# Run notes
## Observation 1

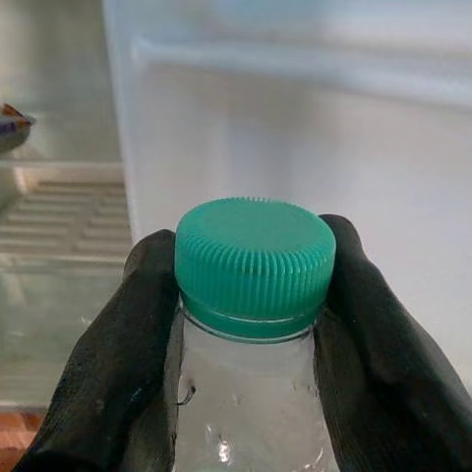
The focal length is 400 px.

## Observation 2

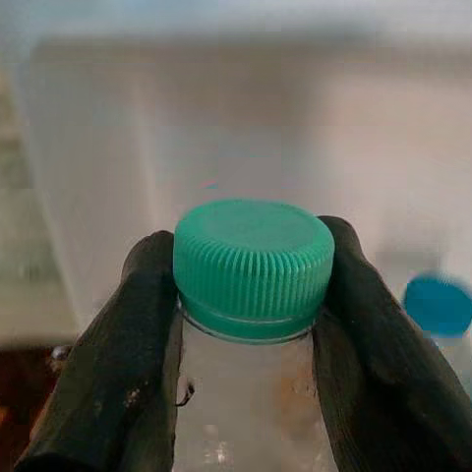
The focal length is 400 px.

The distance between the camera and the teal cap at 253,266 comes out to 6.6 cm.
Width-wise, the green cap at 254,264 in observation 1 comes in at 2.9 cm.
